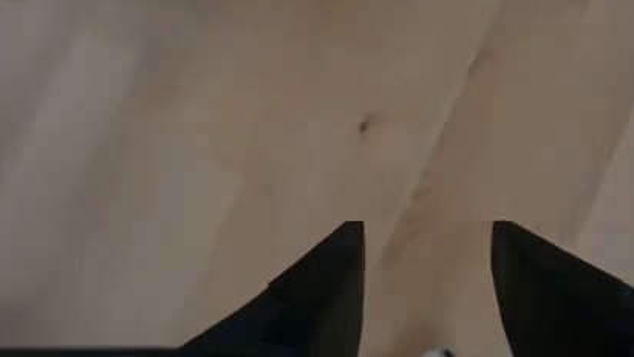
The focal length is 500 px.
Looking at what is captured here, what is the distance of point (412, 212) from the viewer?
0.261 metres

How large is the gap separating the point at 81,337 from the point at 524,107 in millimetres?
271

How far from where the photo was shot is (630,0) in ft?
0.793

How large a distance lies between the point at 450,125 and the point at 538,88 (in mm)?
51

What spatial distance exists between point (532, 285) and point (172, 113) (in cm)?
24.8

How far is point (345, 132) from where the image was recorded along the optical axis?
0.271 m

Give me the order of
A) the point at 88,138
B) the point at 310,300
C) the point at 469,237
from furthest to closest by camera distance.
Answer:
the point at 88,138 → the point at 469,237 → the point at 310,300

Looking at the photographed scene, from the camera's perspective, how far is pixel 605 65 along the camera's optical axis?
242 millimetres

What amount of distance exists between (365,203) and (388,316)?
60mm

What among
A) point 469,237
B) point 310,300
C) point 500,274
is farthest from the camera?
point 469,237

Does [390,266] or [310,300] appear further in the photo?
[390,266]

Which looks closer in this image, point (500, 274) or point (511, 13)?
point (500, 274)

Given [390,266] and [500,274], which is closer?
[500,274]

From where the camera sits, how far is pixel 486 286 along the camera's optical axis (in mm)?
250

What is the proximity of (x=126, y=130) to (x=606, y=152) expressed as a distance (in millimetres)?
262

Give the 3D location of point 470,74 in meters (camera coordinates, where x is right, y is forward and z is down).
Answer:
(0.083, 0.258, -0.056)

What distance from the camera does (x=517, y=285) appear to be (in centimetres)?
8.7

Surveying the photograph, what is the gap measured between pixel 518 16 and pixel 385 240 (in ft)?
0.460

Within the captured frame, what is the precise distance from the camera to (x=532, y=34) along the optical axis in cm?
25.2

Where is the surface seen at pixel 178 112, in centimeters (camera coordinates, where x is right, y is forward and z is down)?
(-7.6, 29.2, -3.8)

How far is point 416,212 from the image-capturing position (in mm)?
260

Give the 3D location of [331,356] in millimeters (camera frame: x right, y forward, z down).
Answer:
(2, 75, 26)

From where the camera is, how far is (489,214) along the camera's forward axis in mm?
252
